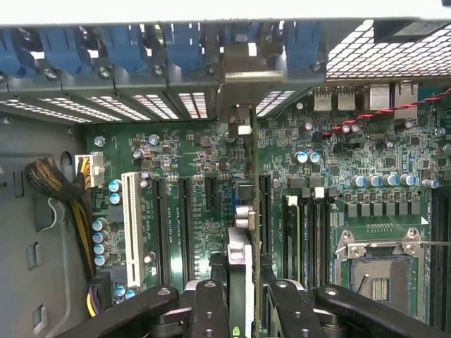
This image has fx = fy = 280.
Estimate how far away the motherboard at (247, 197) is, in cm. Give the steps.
Physical size ≈ 27.1 cm
Endpoints: (95, 188), (430, 209)
Size in the image = √((430 − 95)² + (209 − 188)²) = 336 px
Distance from the camera = focal length × physical size ÷ size in the image = 280 × 27.1 ÷ 336 = 22.6 cm
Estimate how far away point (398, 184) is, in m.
0.222
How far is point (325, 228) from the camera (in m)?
0.222
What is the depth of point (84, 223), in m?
0.205
